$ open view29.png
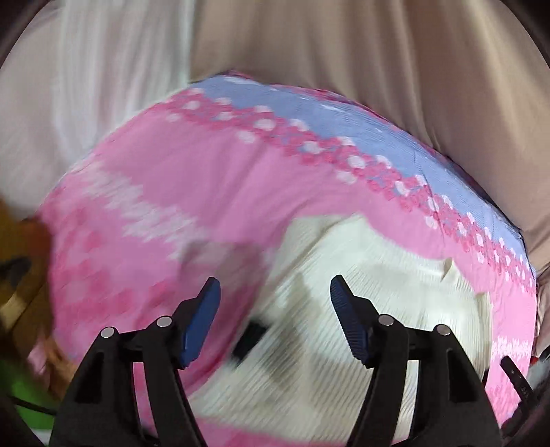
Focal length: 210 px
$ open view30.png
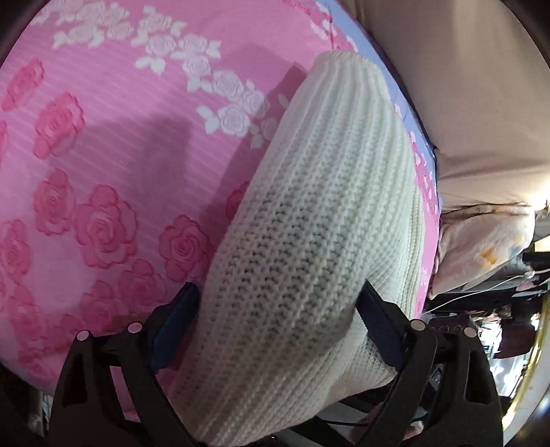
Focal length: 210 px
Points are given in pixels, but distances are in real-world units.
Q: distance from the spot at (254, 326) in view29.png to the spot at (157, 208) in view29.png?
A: ~20cm
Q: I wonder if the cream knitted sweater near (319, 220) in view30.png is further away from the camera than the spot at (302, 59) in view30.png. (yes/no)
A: no
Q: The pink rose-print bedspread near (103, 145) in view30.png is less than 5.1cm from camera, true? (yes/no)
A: no
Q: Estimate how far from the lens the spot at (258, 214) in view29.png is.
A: Its depth is about 27cm.
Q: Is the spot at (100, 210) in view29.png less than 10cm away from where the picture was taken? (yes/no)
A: no
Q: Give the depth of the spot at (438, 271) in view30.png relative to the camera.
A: About 68cm.
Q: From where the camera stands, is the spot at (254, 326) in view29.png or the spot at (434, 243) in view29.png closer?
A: The spot at (254, 326) in view29.png, I think.
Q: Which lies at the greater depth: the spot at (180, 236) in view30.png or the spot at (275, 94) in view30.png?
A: The spot at (275, 94) in view30.png sits farther back.
